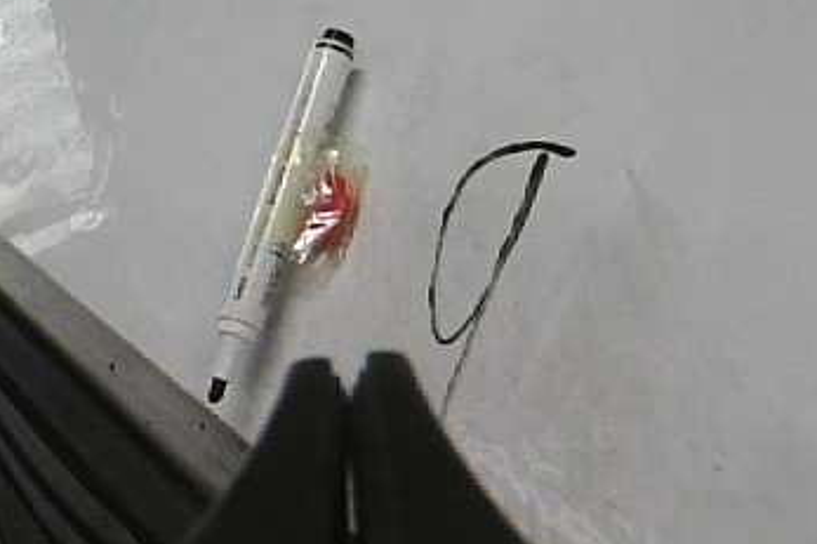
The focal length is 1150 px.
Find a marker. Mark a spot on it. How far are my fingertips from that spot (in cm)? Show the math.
Where the fingertips would meet: pixel (350, 439), depth ~ 11.7 cm
Marker: pixel (321, 90), depth ~ 40.7 cm
Ahead = object depth - fingertip depth = 40.7 - 11.7 = 29.0 cm
Right of the fingertips ~ -0.9 cm
Down from the fingertips ~ -4.4 cm
Straight-line distance = sqrt(ahead**2 + right**2 + down**2) = sqrt(29.0**2 + (-0.9)**2 + (-4.4)**2) = 29.3 cm
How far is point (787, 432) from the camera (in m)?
0.270
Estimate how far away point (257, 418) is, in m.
0.386
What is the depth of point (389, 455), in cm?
9.2
